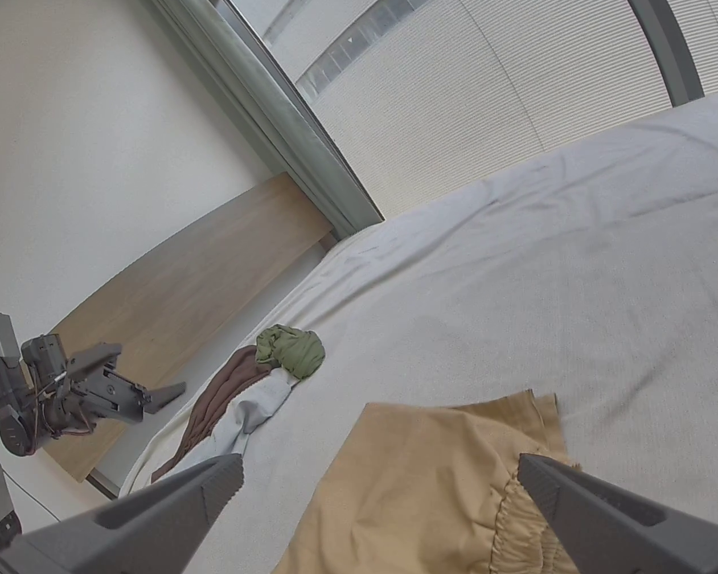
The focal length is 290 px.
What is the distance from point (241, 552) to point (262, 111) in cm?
154.2

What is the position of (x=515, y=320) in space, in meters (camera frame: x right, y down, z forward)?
(0.184, 0.038, 0.318)

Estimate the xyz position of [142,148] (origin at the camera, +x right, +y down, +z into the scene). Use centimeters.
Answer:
(-92.9, -60.1, 105.0)

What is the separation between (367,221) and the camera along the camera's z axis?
144.1 centimetres

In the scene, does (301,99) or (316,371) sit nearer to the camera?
(316,371)

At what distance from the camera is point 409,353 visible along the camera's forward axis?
0.402 m

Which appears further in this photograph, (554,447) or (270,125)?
(270,125)

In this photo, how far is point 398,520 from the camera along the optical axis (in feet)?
0.590

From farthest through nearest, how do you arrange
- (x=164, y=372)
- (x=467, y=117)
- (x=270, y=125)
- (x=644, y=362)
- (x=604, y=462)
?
(x=270, y=125), (x=467, y=117), (x=164, y=372), (x=644, y=362), (x=604, y=462)

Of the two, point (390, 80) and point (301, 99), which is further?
point (301, 99)

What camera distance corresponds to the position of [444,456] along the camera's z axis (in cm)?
20.0

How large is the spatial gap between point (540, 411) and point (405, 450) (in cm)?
12.0

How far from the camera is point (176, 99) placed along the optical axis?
1.188 meters

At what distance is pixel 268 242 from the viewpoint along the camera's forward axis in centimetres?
129.3

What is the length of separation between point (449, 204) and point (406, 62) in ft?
2.146

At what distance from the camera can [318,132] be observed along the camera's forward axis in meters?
1.339

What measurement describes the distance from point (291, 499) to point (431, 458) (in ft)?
0.658

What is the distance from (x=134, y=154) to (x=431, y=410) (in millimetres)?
1442

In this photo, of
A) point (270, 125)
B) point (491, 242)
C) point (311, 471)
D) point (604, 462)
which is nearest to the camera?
point (604, 462)

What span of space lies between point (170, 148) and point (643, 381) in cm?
160.2

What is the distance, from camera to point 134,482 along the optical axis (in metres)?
0.603

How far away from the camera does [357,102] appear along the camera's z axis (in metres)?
1.239

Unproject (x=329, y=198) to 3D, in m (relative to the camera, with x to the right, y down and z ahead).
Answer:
(-0.148, -0.436, 1.436)
